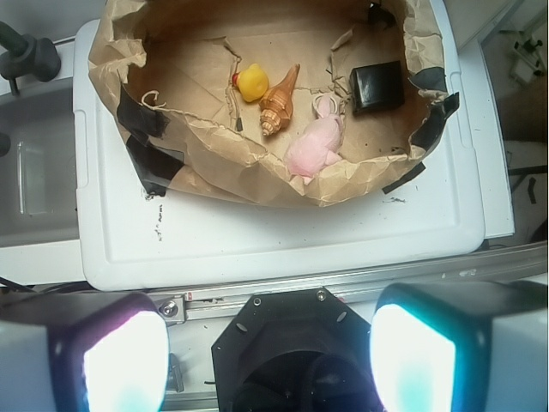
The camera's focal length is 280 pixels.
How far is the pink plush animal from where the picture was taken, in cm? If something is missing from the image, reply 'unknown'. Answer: 26 cm.
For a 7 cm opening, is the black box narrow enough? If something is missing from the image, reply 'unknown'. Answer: Yes.
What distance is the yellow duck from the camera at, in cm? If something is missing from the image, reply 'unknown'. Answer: 28 cm.
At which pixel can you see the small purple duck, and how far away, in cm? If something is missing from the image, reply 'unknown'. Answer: unknown
